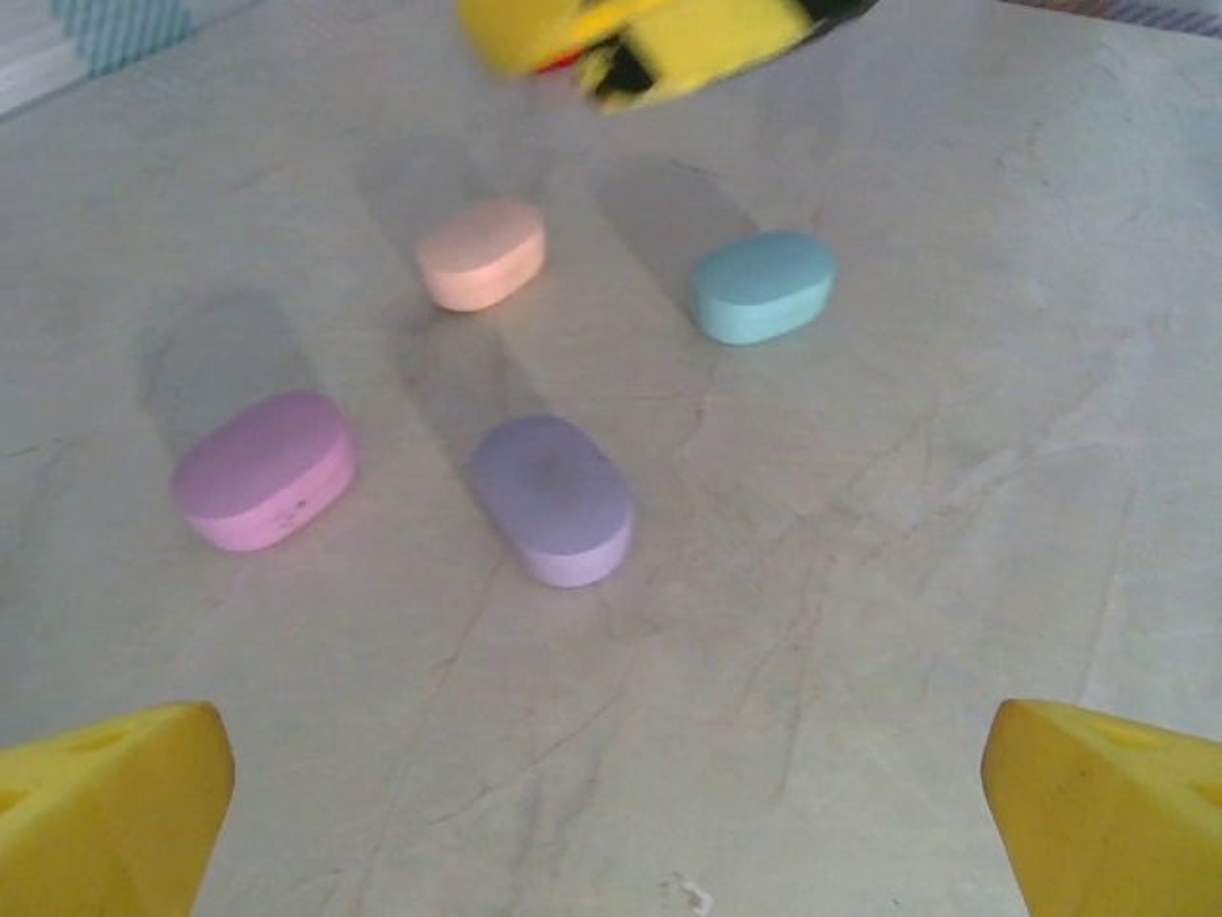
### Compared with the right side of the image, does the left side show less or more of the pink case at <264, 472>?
More

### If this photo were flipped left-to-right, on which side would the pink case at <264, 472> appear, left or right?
Right

